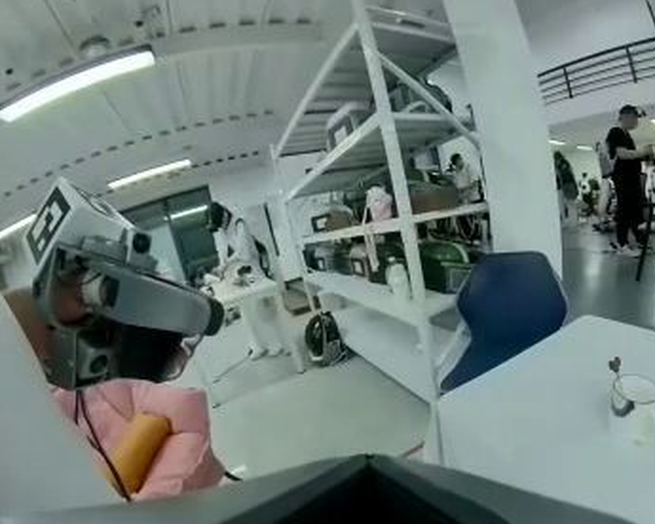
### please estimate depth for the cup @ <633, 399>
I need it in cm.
24.4 cm

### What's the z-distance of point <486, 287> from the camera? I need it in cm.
109.1 cm

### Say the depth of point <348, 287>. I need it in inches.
81.2 in

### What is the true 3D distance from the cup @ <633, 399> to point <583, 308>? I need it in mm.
1924 mm

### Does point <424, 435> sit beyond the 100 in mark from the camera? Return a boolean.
false

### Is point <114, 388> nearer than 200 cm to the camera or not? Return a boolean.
true

